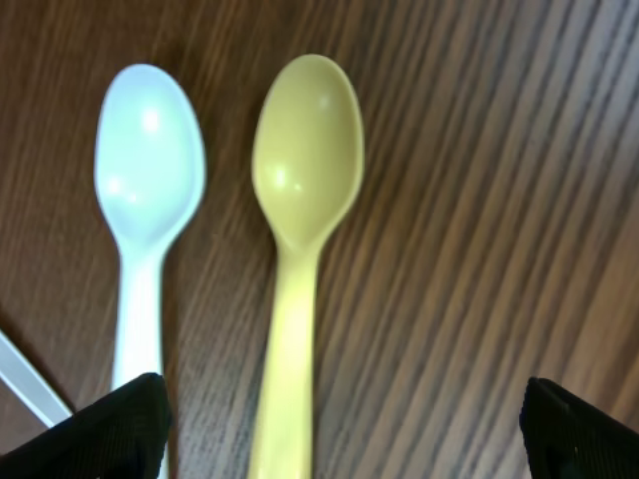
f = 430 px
camera range to the surface at (435, 445): 0.149 m
distance camera to the surface at (176, 346): 0.151 m
d(the surface at (357, 113), the surface at (176, 346)): 0.098 m
